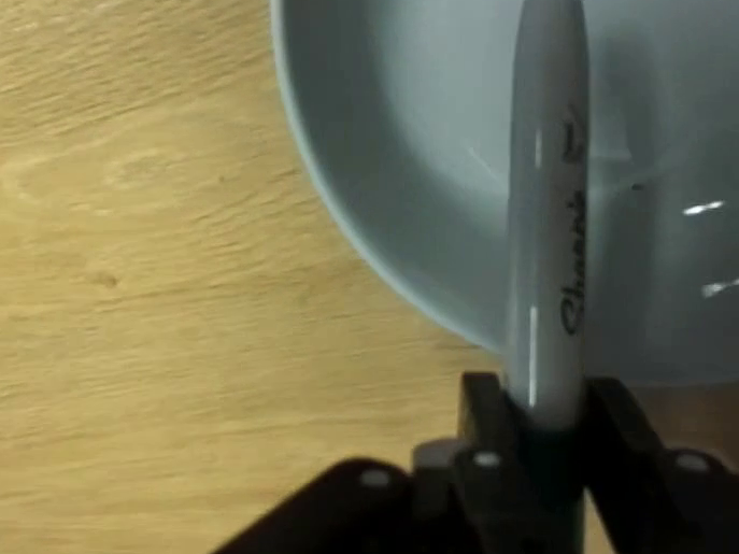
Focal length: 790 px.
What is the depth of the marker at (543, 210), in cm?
15.2
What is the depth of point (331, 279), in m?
0.297
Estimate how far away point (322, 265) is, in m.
0.295
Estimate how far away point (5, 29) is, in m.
0.268
